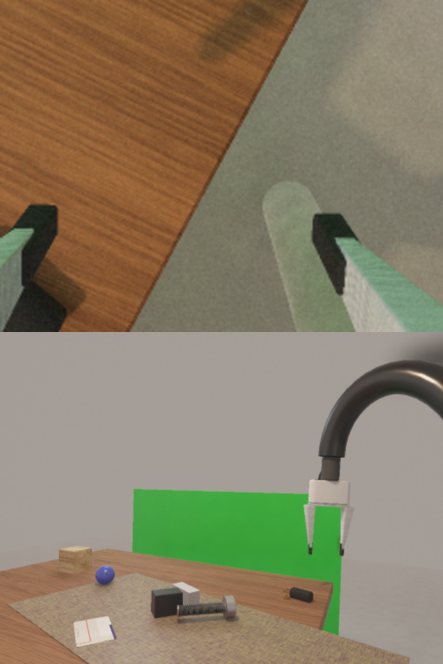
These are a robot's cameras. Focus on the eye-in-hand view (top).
Operator: Give the depth of the surface at (238, 175) relative to the camera.
A: 149.2 centimetres B: 105.1 centimetres
Robot: B
Operator: What is the distance between the camera and the charger at (29, 313)?
A: 11.9 centimetres B: 23.6 centimetres C: 47.1 centimetres D: 93.8 centimetres
Robot: B
Operator: Tell which is farther away: the surface at (190, 132) or the surface at (398, 233).
A: the surface at (398, 233) B: the surface at (190, 132)
Robot: A
Operator: Can you tell how far the surface at (24, 205) is from the camera?
A: 14.7 centimetres B: 24.5 centimetres C: 8.8 centimetres
Robot: B
Operator: Which is at a greater distance from the camera, the surface at (232, 281) or the surface at (110, 213)?
A: the surface at (110, 213) B: the surface at (232, 281)
Robot: B
